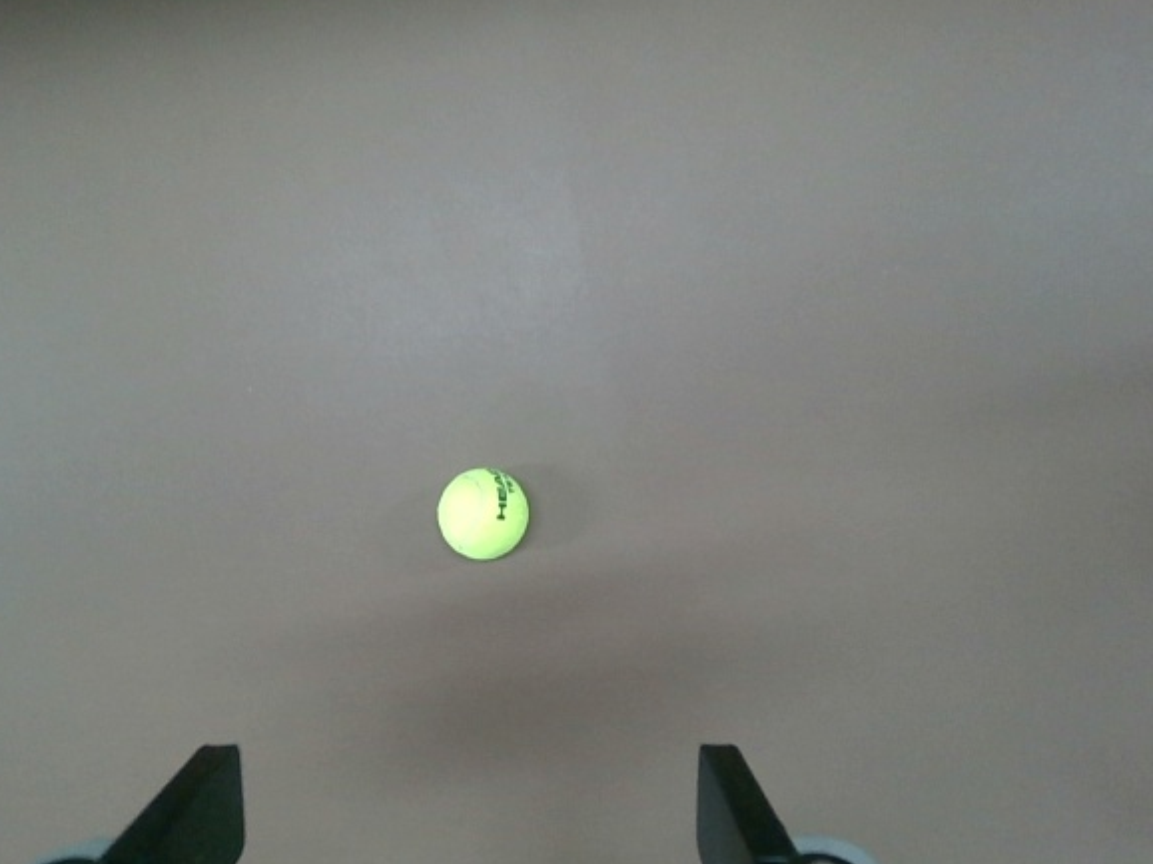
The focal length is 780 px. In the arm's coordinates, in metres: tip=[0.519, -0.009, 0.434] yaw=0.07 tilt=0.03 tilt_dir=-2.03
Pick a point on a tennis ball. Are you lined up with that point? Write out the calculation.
Tennis ball: pixel (481, 505)
Going straight down, the gripper lands at: (515, 490)
Gap right in the image ≈ -0.023 m
Gap up in the image ≈ -0.007 m
Image right, in the arm's axes = (cos(yaw), sin(yaw)) = (cos(0.07), sin(0.07)) = (0.998, 0.070)
Image up, in the arm's axes = (-sin(yaw), cos(yaw)) = (-0.070, 0.998)
Move = gap right · image right + gap up · image up = -0.023 · (0.998, 0.070) + (-0.007) · (-0.070, 0.998) = (-0.022, -0.009) m
Target = tip + move = (0.519, -0.009) + (-0.022, -0.009) = (0.497, -0.018) m
Distance to move = √((-0.022)² + (-0.009)²) = 0.024 m
Lined up (within 0.02 m)? 0.024 ≥ 0.02, so no
